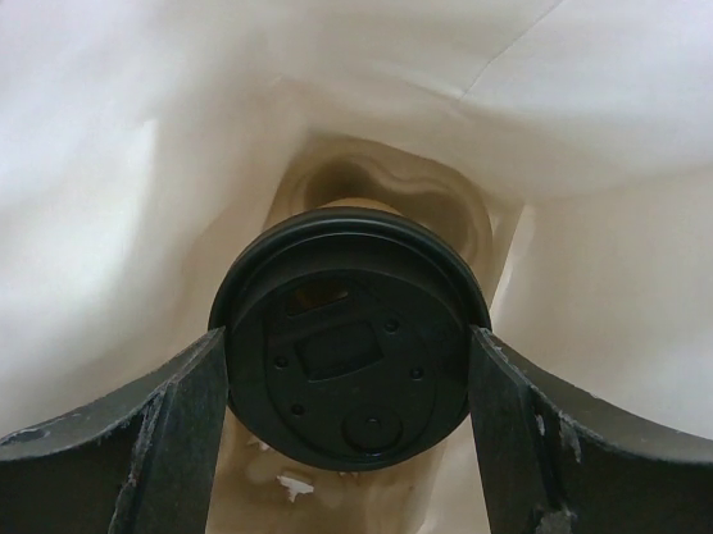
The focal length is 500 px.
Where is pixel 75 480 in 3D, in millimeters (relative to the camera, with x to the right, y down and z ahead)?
(-37, 28, 64)

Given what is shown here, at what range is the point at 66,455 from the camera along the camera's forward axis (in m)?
0.06

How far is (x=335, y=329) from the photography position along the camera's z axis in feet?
0.47

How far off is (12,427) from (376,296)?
12.4 cm

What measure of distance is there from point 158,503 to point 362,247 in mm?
81

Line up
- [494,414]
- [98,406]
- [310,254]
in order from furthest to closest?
[310,254]
[494,414]
[98,406]

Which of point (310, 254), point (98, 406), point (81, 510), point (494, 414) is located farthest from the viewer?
point (310, 254)

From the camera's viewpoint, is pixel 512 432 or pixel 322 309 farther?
pixel 322 309

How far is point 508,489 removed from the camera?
0.359 ft

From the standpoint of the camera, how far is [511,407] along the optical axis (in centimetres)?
10.8

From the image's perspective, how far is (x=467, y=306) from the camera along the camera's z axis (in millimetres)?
149

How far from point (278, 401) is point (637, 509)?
0.353ft

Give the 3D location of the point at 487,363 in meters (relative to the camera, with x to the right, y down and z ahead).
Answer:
(0.033, 0.024, 0.126)

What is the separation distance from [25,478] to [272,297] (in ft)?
0.28

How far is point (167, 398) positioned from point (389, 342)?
0.215 ft

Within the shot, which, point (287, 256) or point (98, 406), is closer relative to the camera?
point (98, 406)

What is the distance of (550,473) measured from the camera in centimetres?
8.7

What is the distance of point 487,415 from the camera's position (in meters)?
0.13

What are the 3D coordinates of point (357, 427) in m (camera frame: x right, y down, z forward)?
(0.000, 0.049, 0.153)

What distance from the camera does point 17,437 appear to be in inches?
2.94

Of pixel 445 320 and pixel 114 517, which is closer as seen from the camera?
pixel 114 517

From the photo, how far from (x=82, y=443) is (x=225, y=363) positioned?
6.7cm

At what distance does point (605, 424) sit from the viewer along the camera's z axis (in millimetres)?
80
